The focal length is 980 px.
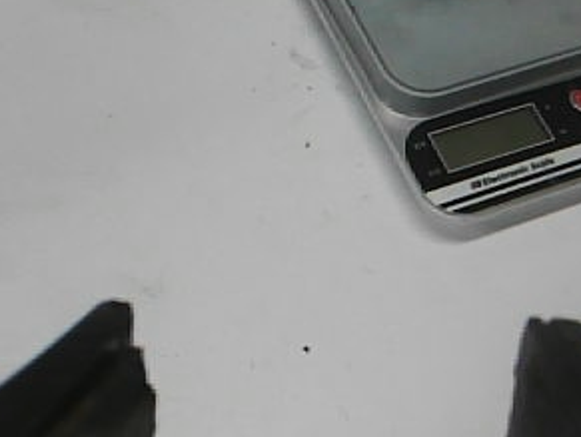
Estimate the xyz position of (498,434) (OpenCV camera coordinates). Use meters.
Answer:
(0.080, 0.083, 0.380)

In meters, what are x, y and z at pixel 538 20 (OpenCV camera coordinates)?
(0.113, -0.090, 0.438)

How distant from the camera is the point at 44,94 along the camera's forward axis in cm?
43.9

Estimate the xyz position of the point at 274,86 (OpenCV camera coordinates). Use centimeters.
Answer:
(-0.7, -6.1, 45.2)

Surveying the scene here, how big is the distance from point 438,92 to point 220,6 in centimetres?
12.3

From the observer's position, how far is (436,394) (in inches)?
15.16

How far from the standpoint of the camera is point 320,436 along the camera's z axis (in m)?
0.374

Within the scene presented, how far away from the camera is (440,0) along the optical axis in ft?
1.436

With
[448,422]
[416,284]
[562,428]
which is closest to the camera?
[562,428]

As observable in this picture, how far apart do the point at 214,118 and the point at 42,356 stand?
1.117 feet

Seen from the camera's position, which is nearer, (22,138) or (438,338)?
(438,338)

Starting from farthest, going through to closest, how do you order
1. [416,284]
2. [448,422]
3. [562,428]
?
[416,284] → [448,422] → [562,428]

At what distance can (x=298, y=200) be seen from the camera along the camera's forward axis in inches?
16.64

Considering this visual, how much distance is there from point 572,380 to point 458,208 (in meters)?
0.305

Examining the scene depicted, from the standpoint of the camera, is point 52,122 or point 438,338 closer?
point 438,338

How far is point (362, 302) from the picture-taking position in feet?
1.319

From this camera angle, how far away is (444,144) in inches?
16.41

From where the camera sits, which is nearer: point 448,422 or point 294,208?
point 448,422

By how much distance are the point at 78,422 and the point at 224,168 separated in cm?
33.5

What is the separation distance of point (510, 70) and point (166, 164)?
15.6 centimetres

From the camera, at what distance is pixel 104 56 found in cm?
45.2

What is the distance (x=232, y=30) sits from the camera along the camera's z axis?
466 millimetres

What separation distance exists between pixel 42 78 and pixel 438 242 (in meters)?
0.190
